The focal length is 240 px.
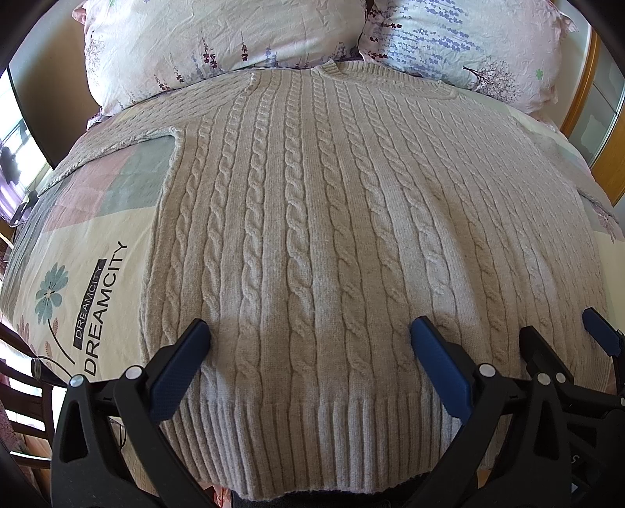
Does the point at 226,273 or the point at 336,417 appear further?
the point at 226,273

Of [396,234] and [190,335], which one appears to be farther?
[396,234]

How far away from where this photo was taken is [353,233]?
13.4cm

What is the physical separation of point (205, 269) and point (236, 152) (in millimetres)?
102

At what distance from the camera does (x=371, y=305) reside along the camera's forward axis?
114mm

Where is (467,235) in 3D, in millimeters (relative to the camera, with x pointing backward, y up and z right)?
(-134, 13, 103)

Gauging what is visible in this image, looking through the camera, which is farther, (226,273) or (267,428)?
(226,273)

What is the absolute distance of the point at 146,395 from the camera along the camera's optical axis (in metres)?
0.054

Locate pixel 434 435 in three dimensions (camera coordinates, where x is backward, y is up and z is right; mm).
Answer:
(-80, -86, 59)

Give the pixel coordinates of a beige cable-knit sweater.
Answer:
(313, 235)

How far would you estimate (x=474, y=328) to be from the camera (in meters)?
0.101

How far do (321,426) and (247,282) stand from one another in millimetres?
79

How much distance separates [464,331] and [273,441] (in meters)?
0.106

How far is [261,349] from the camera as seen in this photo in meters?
0.104

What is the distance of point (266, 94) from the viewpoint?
23.3cm

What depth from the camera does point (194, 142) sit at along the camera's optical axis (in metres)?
0.186

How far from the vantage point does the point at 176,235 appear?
13.6cm

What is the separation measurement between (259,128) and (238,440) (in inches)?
8.89

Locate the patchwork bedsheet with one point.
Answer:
(78, 254)
